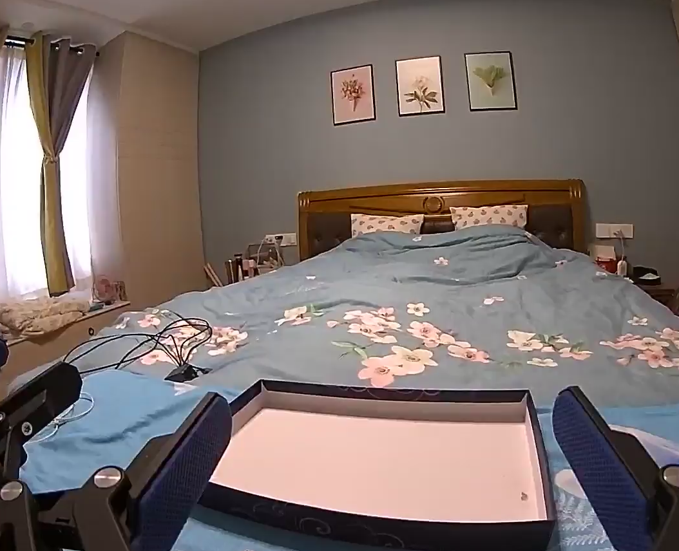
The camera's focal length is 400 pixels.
distance to the spot at (480, 13) minus distance to the spot at (611, 347) (feet) = 4
camera depth of the spot at (262, 37) (feet) = 9
distance from the spot at (480, 13) to the spot at (294, 517) (feet) = 9
the spot at (274, 487) depth value (feet) = 1
estimated depth of the spot at (427, 131) (feet) = 8
distance between the spot at (262, 37) and the spot at (156, 69) (feet) = 3
